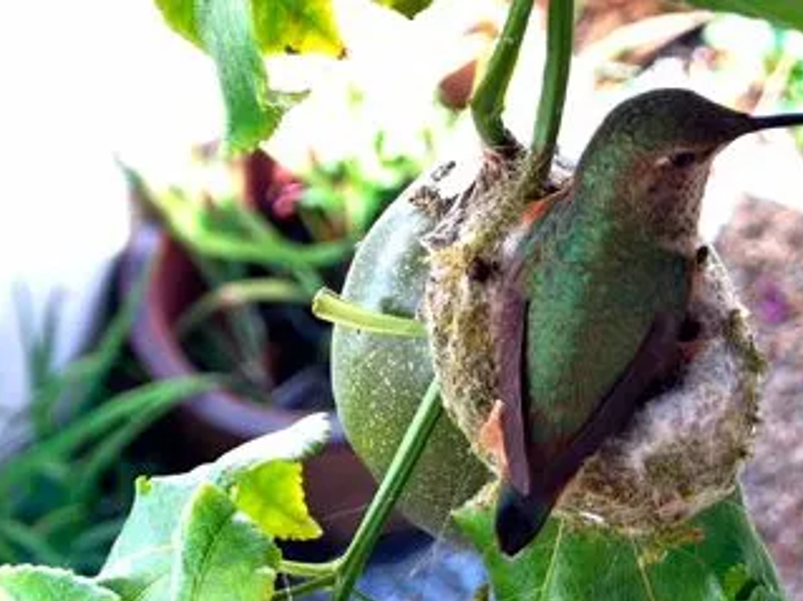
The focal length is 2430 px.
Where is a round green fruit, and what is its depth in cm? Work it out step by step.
Position in the image: (398, 373)
Opposite edges: (383, 212), (424, 529)
Apparent size = sqrt((424 - 383)^2 + (529 - 212)^2) = 320 px
Physical size ≈ 4.7 cm
Depth = focal length * physical size / apparent size = 2430 * 4.7 / 320 = 35.7 cm
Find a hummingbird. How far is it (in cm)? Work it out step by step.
Position in the image: (602, 290)
Opposite edges: (502, 551), (693, 94)
Apparent size = sqrt((693 - 502)^2 + (551 - 94)^2) = 495 px
Physical size ≈ 6.1 cm
Depth = focal length * physical size / apparent size = 2430 * 6.1 / 495 = 29.9 cm
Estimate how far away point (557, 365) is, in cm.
30.0
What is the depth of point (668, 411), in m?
0.30
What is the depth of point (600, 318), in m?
0.30
